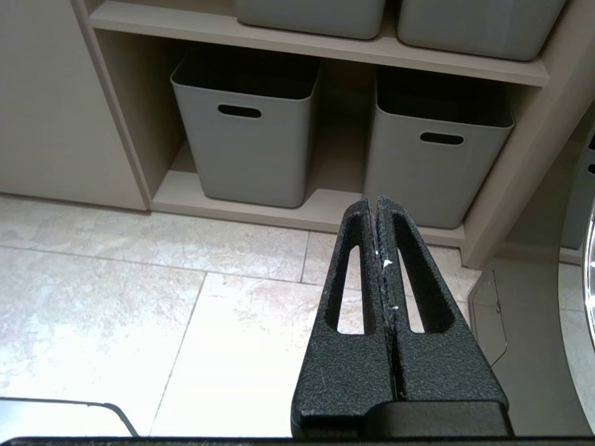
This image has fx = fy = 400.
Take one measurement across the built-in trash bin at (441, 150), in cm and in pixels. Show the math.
True span ≈ 24.4 cm
Opposite edges: (370, 141), (495, 157)
Apparent span = √((495 - 370)² + (157 - 141)²) = 126 px
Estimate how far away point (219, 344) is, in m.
0.738
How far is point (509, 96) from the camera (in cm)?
76.1
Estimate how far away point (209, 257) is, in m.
0.864
